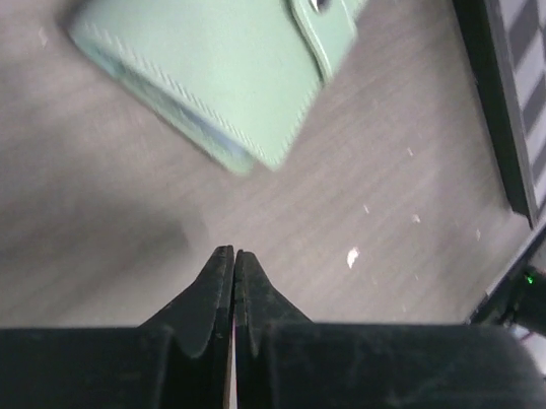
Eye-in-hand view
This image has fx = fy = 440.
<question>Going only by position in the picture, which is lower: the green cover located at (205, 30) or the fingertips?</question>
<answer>The fingertips</answer>
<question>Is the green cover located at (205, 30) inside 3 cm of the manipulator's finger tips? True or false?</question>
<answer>False</answer>
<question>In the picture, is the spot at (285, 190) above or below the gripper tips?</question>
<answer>Above</answer>
